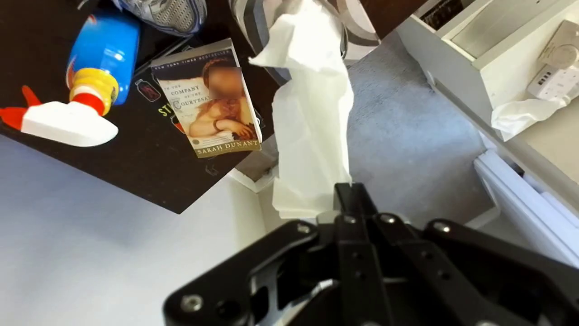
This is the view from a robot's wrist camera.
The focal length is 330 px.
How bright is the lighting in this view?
Bright, with some washed-out white areas.
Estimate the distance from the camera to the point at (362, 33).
33.8 centimeters.
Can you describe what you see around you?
My black gripper is at the bottom of the view, with a white tissue-like sheet just beyond it. On a dark tabletop to the left are a blue and white spray bottle, a paperback book and part of a shoe. To the right is white furniture with some white items on it, and a grey floor shows below.
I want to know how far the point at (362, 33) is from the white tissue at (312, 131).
19.9 centimeters.
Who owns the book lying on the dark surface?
I can't tell from the photo who owns the book.
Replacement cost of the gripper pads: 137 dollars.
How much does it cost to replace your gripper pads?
137 dollars.
